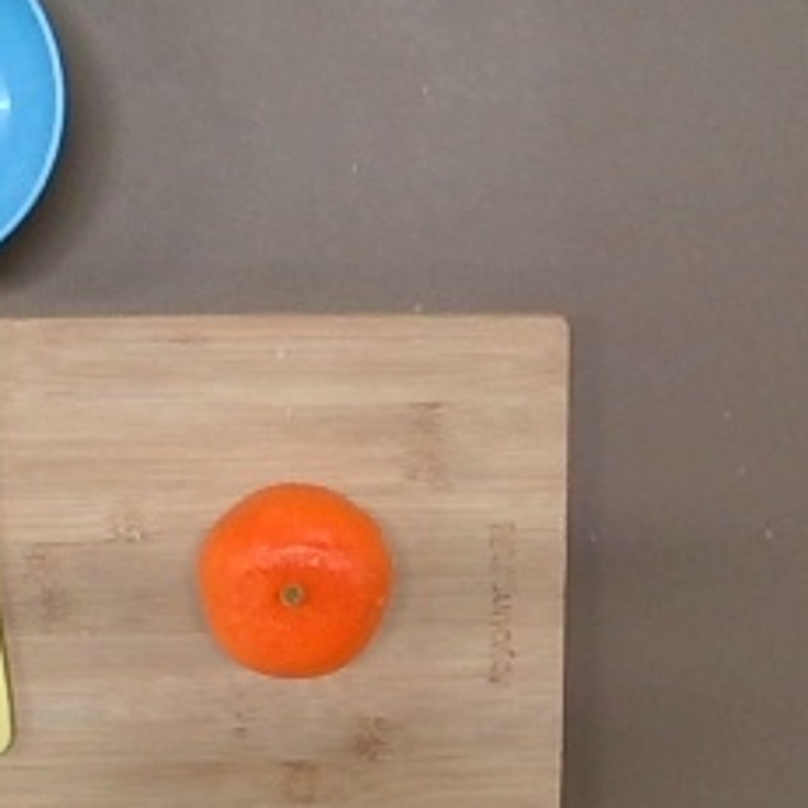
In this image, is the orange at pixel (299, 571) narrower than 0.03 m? No
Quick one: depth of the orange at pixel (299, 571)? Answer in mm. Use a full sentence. The z-distance from the camera to the orange at pixel (299, 571) is 496 mm.
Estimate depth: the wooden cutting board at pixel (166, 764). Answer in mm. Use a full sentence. Along the camera's viewing axis, the wooden cutting board at pixel (166, 764) is 567 mm out.
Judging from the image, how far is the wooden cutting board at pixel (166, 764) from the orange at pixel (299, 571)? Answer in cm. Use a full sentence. distance from the wooden cutting board at pixel (166, 764) to the orange at pixel (299, 571) is roughly 12.5 cm
